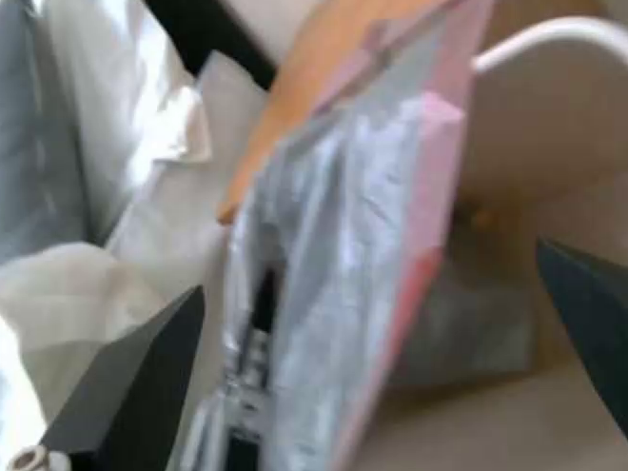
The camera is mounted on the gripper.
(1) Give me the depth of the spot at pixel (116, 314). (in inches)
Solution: About 20.6 in from the camera.
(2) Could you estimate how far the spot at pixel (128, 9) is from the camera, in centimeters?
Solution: Depth: 73.9 cm.
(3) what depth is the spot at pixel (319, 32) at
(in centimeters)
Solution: Around 65.8 cm.
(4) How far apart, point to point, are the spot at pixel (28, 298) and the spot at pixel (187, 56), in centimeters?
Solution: About 46.0 cm.
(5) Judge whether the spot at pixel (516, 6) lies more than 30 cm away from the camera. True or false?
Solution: True.
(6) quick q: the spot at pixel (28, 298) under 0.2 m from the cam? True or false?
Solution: False.
